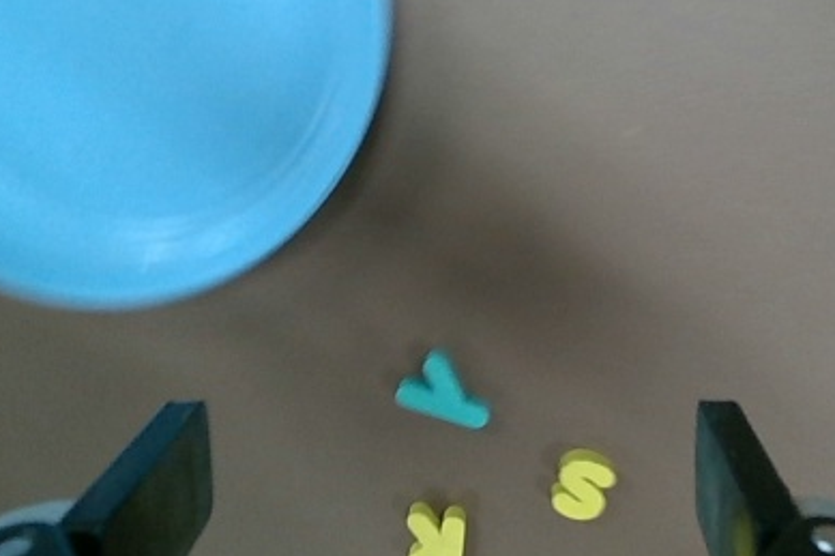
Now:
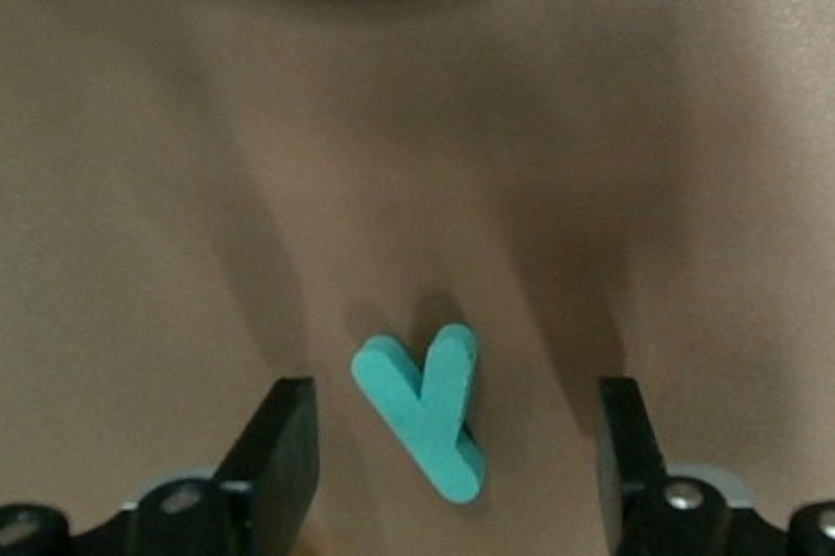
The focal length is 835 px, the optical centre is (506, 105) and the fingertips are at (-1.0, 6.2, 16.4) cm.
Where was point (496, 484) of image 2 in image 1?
[500, 409]
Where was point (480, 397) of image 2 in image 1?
[466, 374]
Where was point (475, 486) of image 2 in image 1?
[486, 415]
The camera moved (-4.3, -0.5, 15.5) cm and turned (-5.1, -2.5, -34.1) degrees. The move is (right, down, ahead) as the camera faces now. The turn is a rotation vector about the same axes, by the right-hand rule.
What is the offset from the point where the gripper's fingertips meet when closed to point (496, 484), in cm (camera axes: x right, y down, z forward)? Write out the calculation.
Same point in image 1: (500, 409)
Lens distortion: small
With the camera's turn undone = (500, 409) rotated by (5.1, 2.5, 34.1) degrees = (391, 287)
Disparity in y = 287 − 484 = -197 px
Pixels from centre = 287 − 105 = 182 px
Depth = (focal length × move down − pixels from centre × move ahead) / disparity = (835 × (-0.5) − 182 × 15.5) / (-197) = (-417.5 − 2821) / (-197) = -3238.5 / (-197) = 16.4 cm
Right of the camera = (x − centre x) × depth / focal length = (496 − 506) × 16.4 / 835 = -0.2 cm
Down from the camera = (y − centre y) × depth / focal length = (484 − 105) × 16.4 / 835 = 7.4 cm
Offset = (right, down, depth) − fingertips = (-0.2, 7.4, 16.4) − (-1.0, 6.2, 16.4) = (0.8, 1.2, 0.0) cm
Between the fingers? maybe
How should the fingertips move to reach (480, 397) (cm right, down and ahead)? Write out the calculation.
Same point in image 1: (466, 374)
Lens distortion: small
With the camera's turn undone = (466, 374) rotated by (5.1, 2.5, 34.1) degrees = (382, 241)
Disparity in y = 241 − 397 = -156 px
Pixels from centre = 241 − 105 = 136 px
Depth = (focal length × move down − pixels from centre × move ahead) / disparity = (835 × (-0.5) − 136 × 15.5) / (-156) = (-417.5 − 2108) / (-156) = -2525.5 / (-156) = 16.2 cm
Right of the camera = (x − centre x) × depth / focal length = (480 − 506) × 16.2 / 835 = -0.5 cm
Down from the camera = (y − centre y) × depth / focal length = (397 − 105) × 16.2 / 835 = 5.7 cm
Offset = (right, down, depth) − fingertips = (-0.5, 5.7, 16.2) − (-1.0, 6.2, 16.4) = (0.5, -0.5, -0.2) cm
Between the fingers? yes
